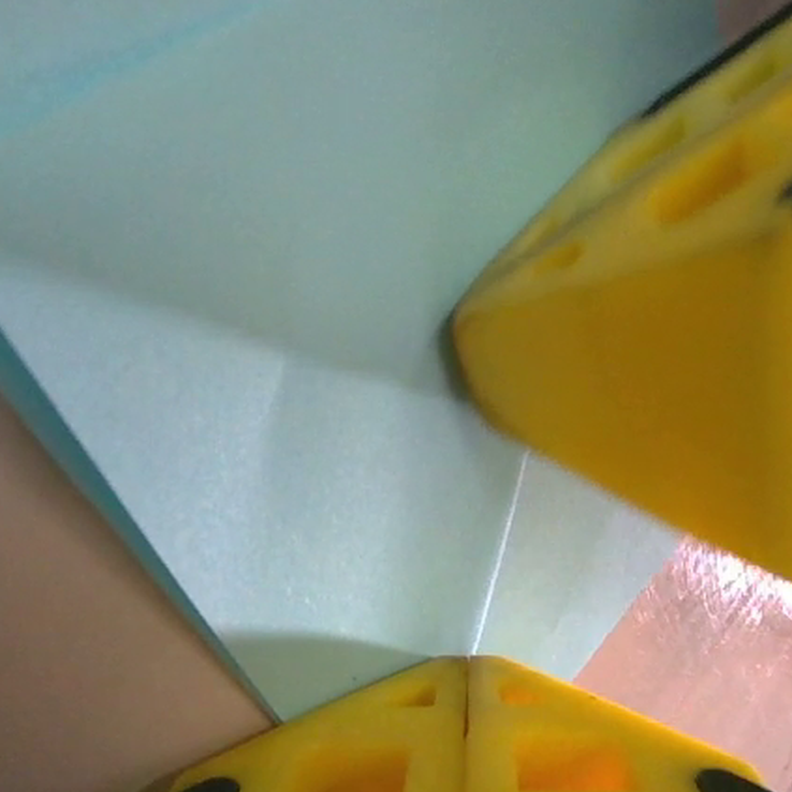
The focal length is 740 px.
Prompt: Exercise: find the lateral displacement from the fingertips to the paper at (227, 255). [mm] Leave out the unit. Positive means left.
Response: +20

